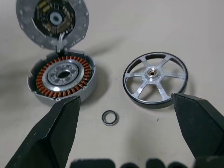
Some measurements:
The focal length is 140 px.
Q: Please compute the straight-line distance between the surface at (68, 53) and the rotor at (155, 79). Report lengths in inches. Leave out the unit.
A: 5.4
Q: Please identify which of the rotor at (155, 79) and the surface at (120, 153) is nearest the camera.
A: surface at (120, 153)
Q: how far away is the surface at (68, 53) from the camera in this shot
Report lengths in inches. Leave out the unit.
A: 8.4
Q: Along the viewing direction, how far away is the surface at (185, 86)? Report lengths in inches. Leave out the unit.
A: 6.5
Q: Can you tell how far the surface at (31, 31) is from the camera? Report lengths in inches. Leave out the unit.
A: 7.1
